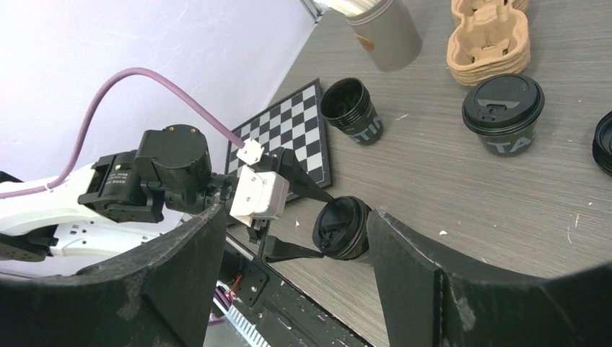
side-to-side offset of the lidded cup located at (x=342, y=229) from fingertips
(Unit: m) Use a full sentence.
To line the gripper up with the lidded cup located at (x=342, y=229), it needs to move 0.057 meters to the right.

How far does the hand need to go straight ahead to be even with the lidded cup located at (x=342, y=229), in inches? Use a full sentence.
Along where the gripper points, the separation between its tips and the lidded cup located at (x=342, y=229) is 5.2 inches.

